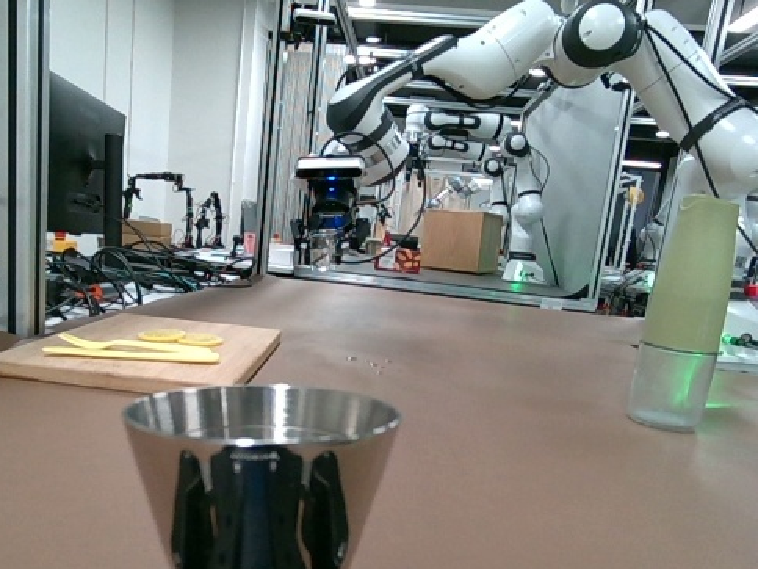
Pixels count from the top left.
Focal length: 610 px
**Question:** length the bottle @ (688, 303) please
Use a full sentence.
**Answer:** The longest side of the bottle @ (688, 303) is approximately 234 mm.

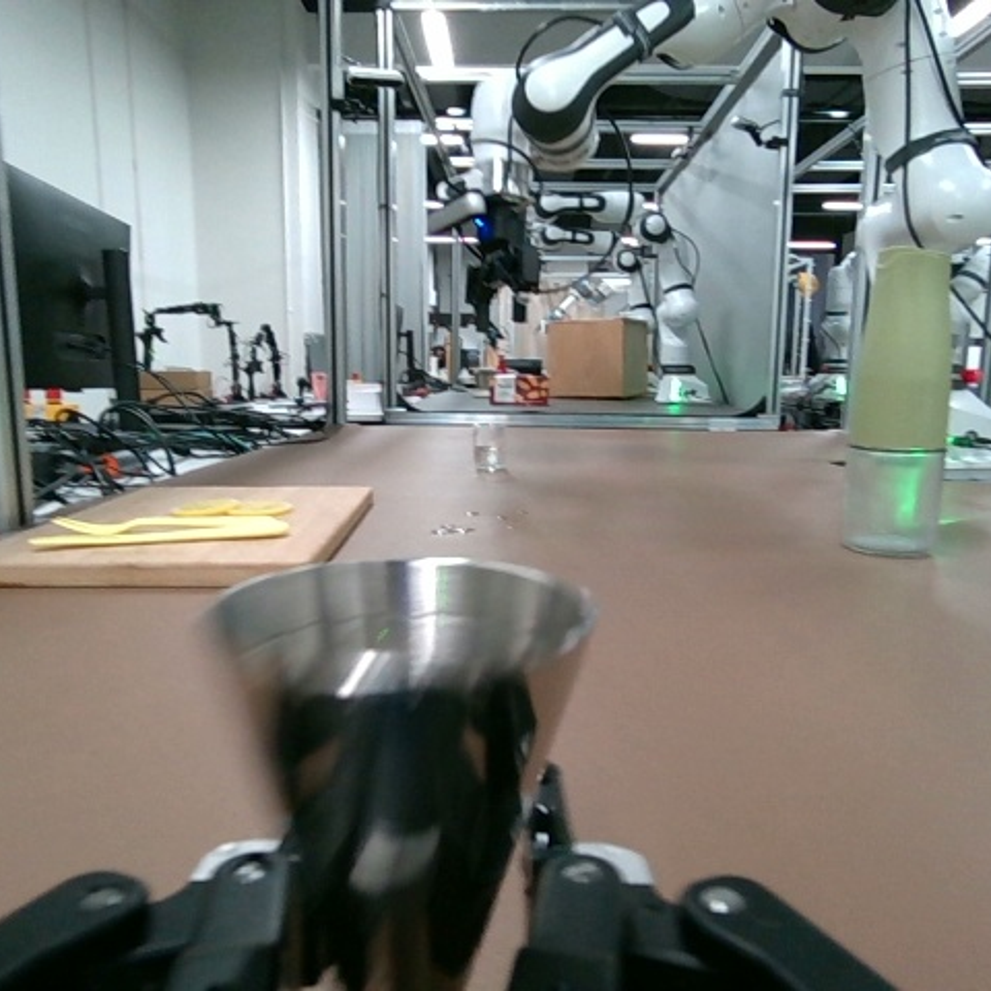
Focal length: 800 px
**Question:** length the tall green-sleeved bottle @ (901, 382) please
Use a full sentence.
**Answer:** The longest side of the tall green-sleeved bottle @ (901, 382) is approximately 233 mm.

